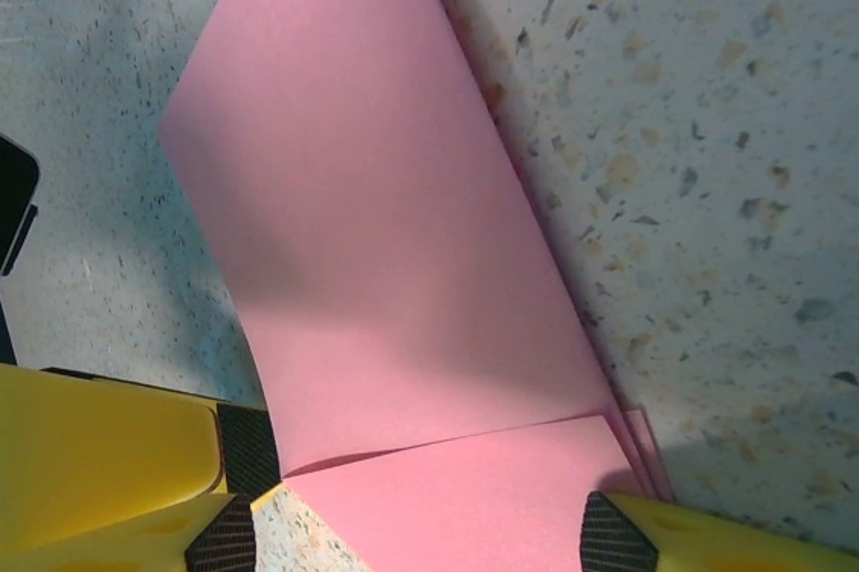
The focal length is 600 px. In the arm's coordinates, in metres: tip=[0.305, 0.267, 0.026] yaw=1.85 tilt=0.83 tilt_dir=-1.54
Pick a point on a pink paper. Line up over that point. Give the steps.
Pink paper: at (467, 523)
Where the gripper would land: (504, 472)
Offset right in the image ≈ -0.009 m
Offset up in the image ≈ -0.015 m
Image right, in the arm's axes = (cos(yaw), sin(yaw)) = (cos(1.85), sin(1.85)) = (-0.276, 0.961)
Image up, in the arm's axes = (-sin(yaw), cos(yaw)) = (-0.961, -0.276)
Move = offset right × image right + offset up × image up = -0.009 × (-0.276, 0.961) + (-0.015) × (-0.961, -0.276) = (0.017, -0.005) m
Goal = tip + move = (0.305, 0.267) + (0.017, -0.005) = (0.322, 0.262) m
Length of the move = √(0.017² + (-0.005)²) = 0.018 m
Lined up before moving (within 0.02 m)? 0.018 < 0.02, so yes
